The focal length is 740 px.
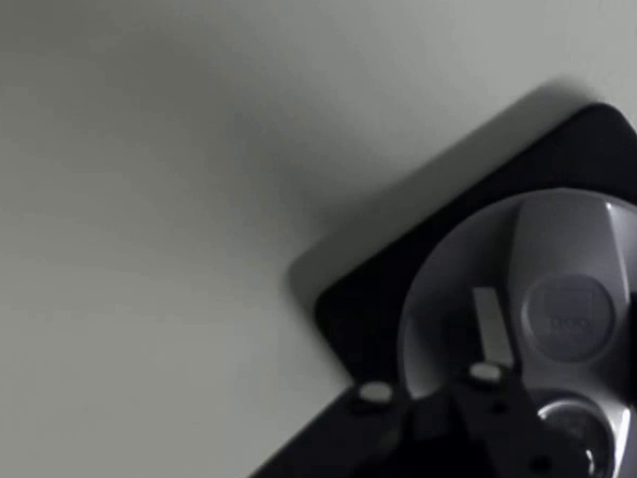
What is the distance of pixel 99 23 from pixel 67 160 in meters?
0.035

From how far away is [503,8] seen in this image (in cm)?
17.3

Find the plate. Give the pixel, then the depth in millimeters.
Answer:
[597,146], 164 millimeters

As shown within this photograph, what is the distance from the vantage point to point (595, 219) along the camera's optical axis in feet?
0.520

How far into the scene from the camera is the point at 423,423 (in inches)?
4.82

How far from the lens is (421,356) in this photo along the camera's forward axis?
0.170m

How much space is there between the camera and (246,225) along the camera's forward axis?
0.183m

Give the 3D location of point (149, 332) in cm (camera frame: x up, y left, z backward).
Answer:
(-2.3, 4.0, -18.7)

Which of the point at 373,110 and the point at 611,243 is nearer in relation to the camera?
the point at 611,243

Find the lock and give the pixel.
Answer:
(576, 432)

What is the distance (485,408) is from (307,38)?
0.350 feet

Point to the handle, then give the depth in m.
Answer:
(570, 293), 0.155 m

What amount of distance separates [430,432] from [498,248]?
60 millimetres

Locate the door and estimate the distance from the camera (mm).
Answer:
(66, 218), 192 mm

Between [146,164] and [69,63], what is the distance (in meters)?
0.032

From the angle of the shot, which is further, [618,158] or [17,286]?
[17,286]

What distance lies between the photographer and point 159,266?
0.187 metres

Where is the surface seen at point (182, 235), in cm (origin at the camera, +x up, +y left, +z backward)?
(0.1, 3.2, -18.6)

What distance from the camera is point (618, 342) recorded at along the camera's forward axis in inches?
6.04

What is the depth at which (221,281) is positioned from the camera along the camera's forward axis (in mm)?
184
